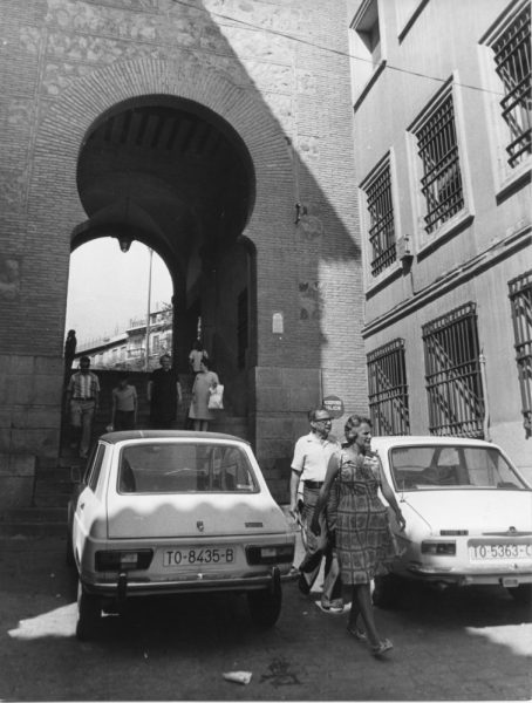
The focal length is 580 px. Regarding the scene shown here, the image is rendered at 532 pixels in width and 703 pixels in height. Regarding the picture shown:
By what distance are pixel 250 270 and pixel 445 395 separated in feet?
16.1

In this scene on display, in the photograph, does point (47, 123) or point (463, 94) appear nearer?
point (463, 94)

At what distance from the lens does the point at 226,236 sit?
1694 cm

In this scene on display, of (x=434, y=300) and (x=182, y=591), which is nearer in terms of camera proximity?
(x=182, y=591)

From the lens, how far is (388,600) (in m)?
5.18

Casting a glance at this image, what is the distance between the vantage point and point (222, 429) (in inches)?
459

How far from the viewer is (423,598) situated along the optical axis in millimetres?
5508

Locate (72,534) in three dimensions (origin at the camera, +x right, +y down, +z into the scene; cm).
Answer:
(-197, 187, 591)

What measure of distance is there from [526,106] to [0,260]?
9160 millimetres

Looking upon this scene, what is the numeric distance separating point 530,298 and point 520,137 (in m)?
2.34

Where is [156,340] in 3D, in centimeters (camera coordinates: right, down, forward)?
(-1270, -129, 6738)

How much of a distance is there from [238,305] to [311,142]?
466 cm

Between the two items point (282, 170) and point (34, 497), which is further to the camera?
point (282, 170)

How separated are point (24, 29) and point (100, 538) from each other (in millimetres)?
11686

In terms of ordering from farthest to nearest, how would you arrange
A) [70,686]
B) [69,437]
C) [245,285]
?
1. [245,285]
2. [69,437]
3. [70,686]

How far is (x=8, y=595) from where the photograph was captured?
545 centimetres

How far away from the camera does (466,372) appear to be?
9180 millimetres

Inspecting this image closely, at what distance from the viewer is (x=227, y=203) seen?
55.0 ft

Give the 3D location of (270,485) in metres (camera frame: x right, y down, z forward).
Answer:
(0.08, 2.47, 10.68)

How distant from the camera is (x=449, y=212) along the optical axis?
10.1m

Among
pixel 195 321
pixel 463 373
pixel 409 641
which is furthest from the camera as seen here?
pixel 195 321

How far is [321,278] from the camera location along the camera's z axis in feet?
40.7

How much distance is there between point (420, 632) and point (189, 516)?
6.67 feet
